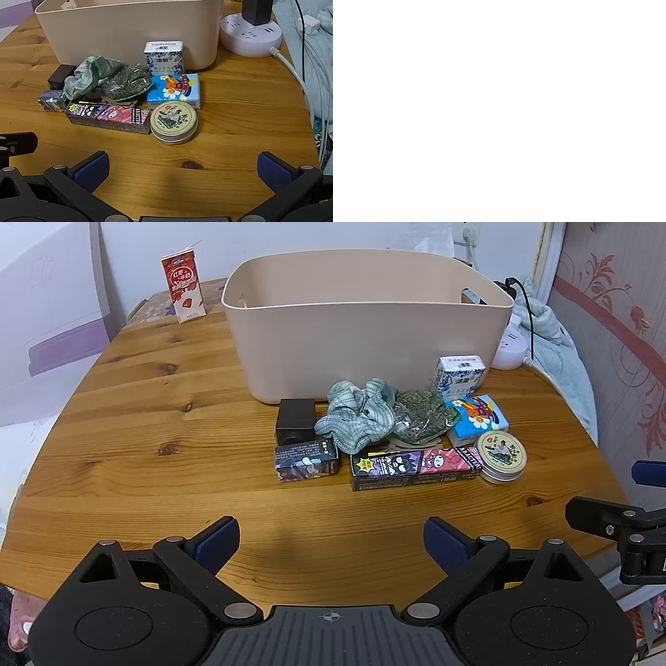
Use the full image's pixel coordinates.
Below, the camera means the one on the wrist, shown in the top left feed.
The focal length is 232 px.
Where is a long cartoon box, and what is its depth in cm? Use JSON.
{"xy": [109, 117], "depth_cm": 26.4}
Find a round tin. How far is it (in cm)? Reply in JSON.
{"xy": [173, 120], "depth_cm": 26.2}
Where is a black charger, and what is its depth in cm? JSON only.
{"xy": [258, 4], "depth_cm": 36.0}
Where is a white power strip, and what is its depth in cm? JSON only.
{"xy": [250, 34], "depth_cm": 37.1}
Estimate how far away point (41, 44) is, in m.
0.454
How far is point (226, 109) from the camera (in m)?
0.298
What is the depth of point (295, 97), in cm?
30.8
